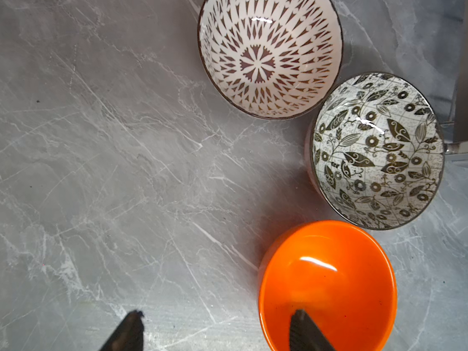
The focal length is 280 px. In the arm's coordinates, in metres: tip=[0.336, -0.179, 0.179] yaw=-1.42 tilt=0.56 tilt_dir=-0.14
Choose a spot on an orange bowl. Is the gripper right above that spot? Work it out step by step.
Orange bowl: pixel (327, 271)
Where the gripper would land: (186, 239)
Offset right in the image ≈ 0.121 m
Offset up in the image ≈ -0.027 m
Image right, in the arm's axes = (cos(yaw), sin(yaw)) = (cos(-1.42), sin(-1.42)) = (0.150, -0.989)
Image up, in the arm's axes = (-sin(yaw), cos(yaw)) = (0.989, 0.150)
Move = offset right × image right + offset up × image up = 0.121 × (0.150, -0.989) + (-0.027) × (0.989, 0.150) = (-0.009, -0.124) m
New position = tip + move = (0.336, -0.179) + (-0.009, -0.124) = (0.327, -0.303) m
Length of the move = √((-0.009)² + (-0.124)²) = 0.124 m
Lined up (within 0.02 m)? 0.124 ≥ 0.02, so no
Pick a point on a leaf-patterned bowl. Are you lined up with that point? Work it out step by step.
Leaf-patterned bowl: pixel (375, 141)
Where the gripper would land: (186, 239)
Offset right in the image ≈ 0.177 m
Offset up in the image ≈ 0.083 m
Image right, in the arm's axes = (cos(yaw), sin(yaw)) = (cos(-1.42), sin(-1.42)) = (0.150, -0.989)
Image up, in the arm's axes = (-sin(yaw), cos(yaw)) = (0.989, 0.150)
Move = offset right × image right + offset up × image up = 0.177 × (0.150, -0.989) + 0.083 × (0.989, 0.150) = (0.109, -0.163) m
New position = tip + move = (0.336, -0.179) + (0.109, -0.163) = (0.445, -0.342) m
Length of the move = √(0.109² + (-0.163)²) = 0.196 m
Lined up (within 0.02 m)? 0.196 ≥ 0.02, so no
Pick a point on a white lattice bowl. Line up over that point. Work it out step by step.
White lattice bowl: pixel (271, 34)
Where the gripper would land: (186, 239)
Offset right in the image ≈ 0.073 m
Offset up in the image ≈ 0.171 m
Image right, in the arm's axes = (cos(yaw), sin(yaw)) = (cos(-1.42), sin(-1.42)) = (0.150, -0.989)
Image up, in the arm's axes = (-sin(yaw), cos(yaw)) = (0.989, 0.150)
Move = offset right × image right + offset up × image up = 0.073 × (0.150, -0.989) + 0.171 × (0.989, 0.150) = (0.180, -0.047) m
New position = tip + move = (0.336, -0.179) + (0.180, -0.047) = (0.516, -0.226) m
Length of the move = √(0.180² + (-0.047)²) = 0.186 m
Lined up to begin with (within 0.02 m)? 0.186 ≥ 0.02, so no
